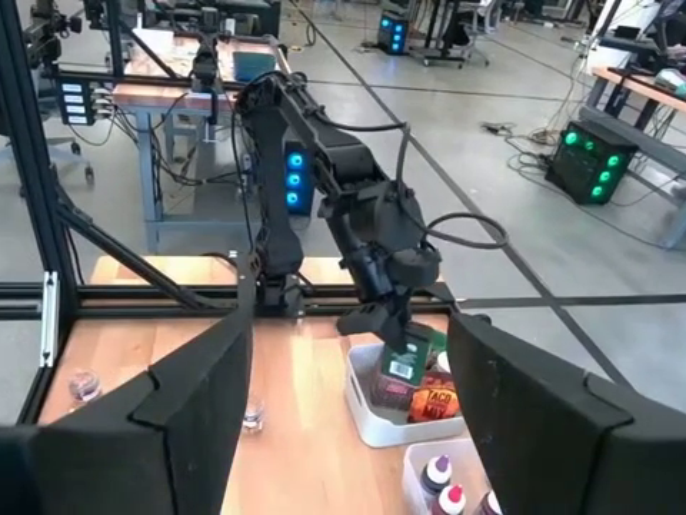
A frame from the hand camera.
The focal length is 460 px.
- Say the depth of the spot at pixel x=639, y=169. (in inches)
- 143.4 in
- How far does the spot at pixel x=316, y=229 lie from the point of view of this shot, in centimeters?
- 264.1 cm
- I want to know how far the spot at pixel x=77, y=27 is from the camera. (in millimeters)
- 1858 mm
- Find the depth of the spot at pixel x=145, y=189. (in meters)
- 1.981 m
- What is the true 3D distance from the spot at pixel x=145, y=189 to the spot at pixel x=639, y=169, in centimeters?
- 354.4 cm
